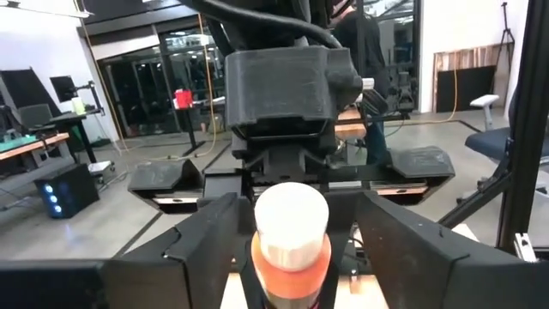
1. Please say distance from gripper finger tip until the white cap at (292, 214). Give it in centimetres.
About 1.3 centimetres from the white cap at (292, 214).
